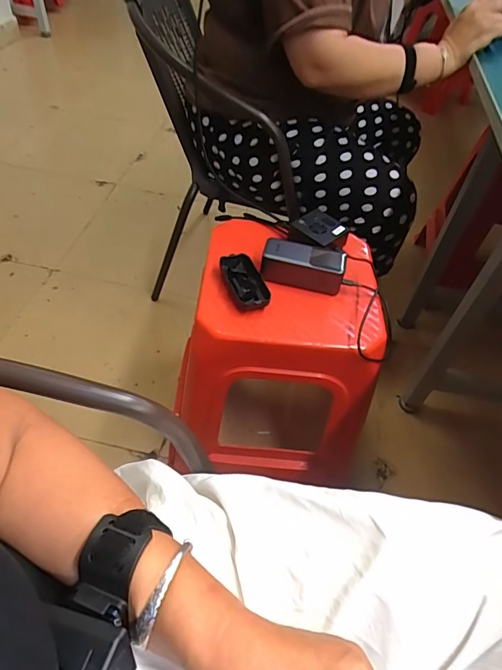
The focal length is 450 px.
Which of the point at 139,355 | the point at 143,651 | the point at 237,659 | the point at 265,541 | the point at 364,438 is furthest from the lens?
the point at 139,355

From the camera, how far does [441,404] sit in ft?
3.895

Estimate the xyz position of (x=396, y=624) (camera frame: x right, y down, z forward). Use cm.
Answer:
(10.0, 19.8, 30.8)

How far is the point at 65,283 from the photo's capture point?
4.784 ft

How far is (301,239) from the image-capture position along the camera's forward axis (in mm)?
767

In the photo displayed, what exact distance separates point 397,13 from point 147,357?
3.301 ft

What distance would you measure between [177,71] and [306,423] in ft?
2.807

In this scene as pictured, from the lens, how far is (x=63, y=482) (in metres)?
0.295

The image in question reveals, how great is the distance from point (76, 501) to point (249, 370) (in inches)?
16.81

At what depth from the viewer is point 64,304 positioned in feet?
4.627

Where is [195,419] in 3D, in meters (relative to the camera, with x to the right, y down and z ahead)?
(-0.094, 0.144, 0.766)

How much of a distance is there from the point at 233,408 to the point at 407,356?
2.027 feet

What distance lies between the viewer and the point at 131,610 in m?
0.259

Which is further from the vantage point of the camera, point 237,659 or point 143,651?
point 143,651

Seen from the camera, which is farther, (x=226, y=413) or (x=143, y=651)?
(x=226, y=413)

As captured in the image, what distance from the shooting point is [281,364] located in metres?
0.691

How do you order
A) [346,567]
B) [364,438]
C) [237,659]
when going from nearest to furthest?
[237,659] < [346,567] < [364,438]

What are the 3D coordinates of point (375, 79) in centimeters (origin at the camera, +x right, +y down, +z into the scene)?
(23.6, -48.5, 85.4)

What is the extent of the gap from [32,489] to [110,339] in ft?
3.649

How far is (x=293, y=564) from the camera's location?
1.147 ft

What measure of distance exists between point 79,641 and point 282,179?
0.915 metres

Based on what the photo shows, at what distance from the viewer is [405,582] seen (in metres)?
0.317

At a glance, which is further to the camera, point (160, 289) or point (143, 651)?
point (160, 289)
